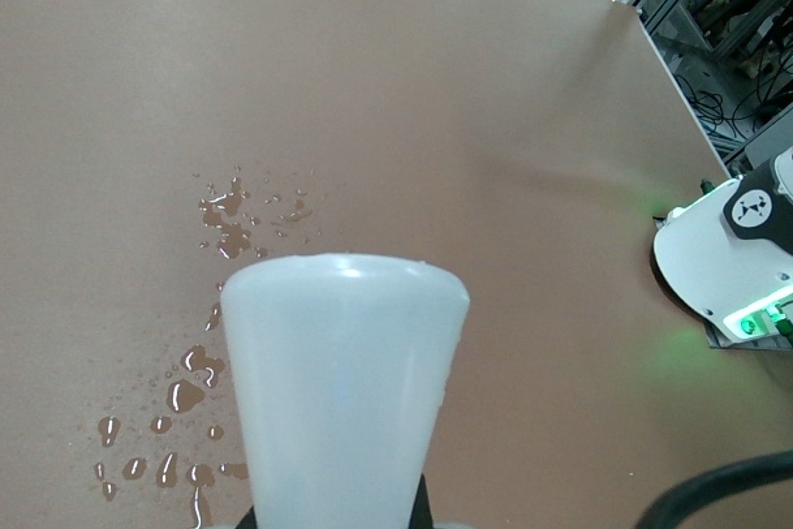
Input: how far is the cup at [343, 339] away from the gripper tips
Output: 66 mm
